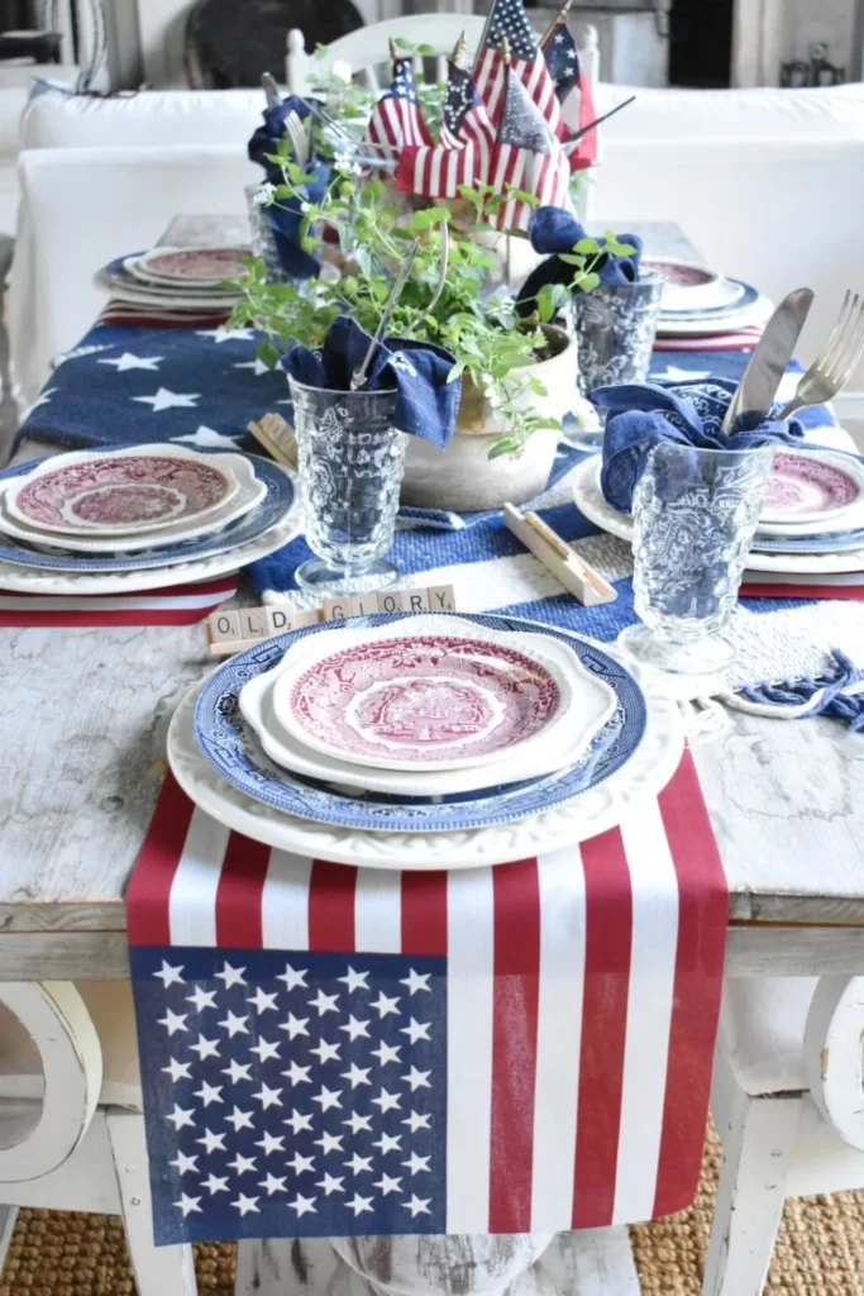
Distance from camera: which is greater, the clear cut glass tumbler seen at column 692, row 551 or the white embossed dinner plate seen at column 456, row 843? Answer: The clear cut glass tumbler.
Distance from camera: which is greater, point column 561, row 248 or the pink floral patterned plate seen at column 421, row 701? Answer: Point column 561, row 248.
Distance from camera: which is greater, the american flag table runner seen at column 428, row 1029 or point column 480, row 123? Answer: Point column 480, row 123.
What is the true 3D distance from the pink floral patterned plate seen at column 421, row 701 to the blue willow plate seen at column 392, row 810? Measure in centimeters. Answer: 11.8 centimetres.
How far off is point column 383, row 897 from whoever took this picture? Measure in centimeters. Answer: 111.3 centimetres.
Depth estimate for the blue willow plate seen at column 392, row 810, please. Measure in centimeters. Answer: 114.0 centimetres.
Give the depth of point column 558, row 752 relative to the camera. Measure in centimeters. Answer: 116.8 centimetres.
